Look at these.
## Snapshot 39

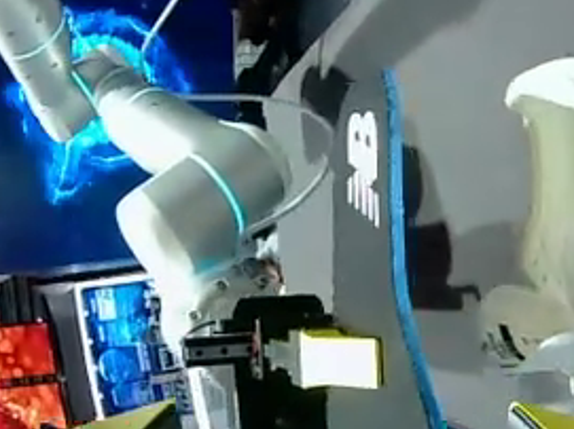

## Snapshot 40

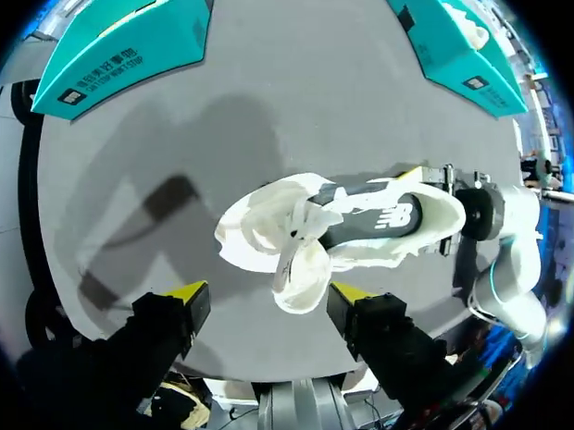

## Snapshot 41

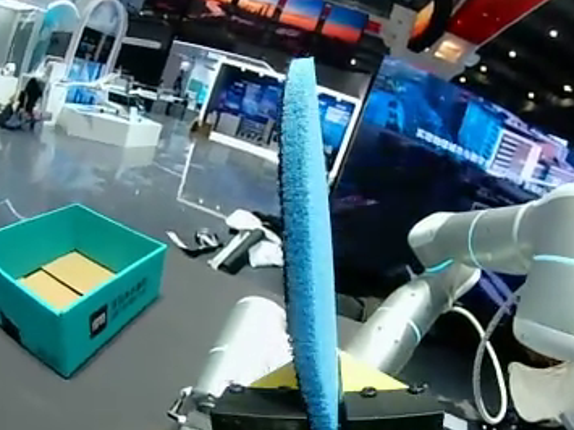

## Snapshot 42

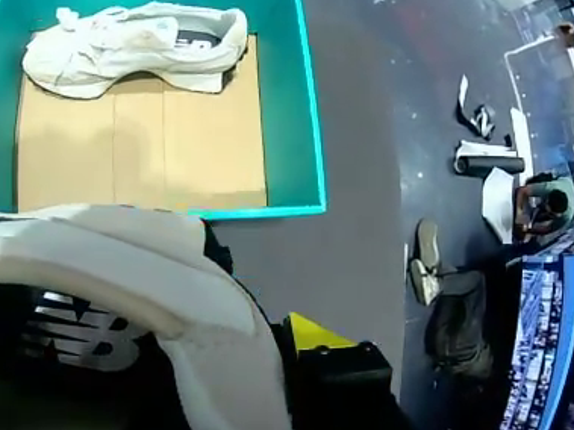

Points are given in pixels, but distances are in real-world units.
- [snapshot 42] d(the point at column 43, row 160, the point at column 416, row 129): 1.856 m
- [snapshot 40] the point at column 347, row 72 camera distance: 0.230 m
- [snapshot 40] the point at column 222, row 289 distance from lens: 0.270 m
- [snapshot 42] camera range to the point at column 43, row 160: 0.318 m
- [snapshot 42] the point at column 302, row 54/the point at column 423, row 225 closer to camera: The point at column 302, row 54
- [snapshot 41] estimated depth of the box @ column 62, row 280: 0.677 m
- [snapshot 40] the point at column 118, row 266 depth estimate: 0.253 m
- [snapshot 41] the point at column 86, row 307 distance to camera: 0.484 m
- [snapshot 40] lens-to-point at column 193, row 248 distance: 0.258 m
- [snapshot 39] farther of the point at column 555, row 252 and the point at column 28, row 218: The point at column 28, row 218
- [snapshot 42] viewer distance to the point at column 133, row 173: 0.376 m
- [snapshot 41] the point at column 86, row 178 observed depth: 3.559 m
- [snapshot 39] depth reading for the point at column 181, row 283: 0.419 m
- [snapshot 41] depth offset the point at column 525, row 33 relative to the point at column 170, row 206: 1.004 m
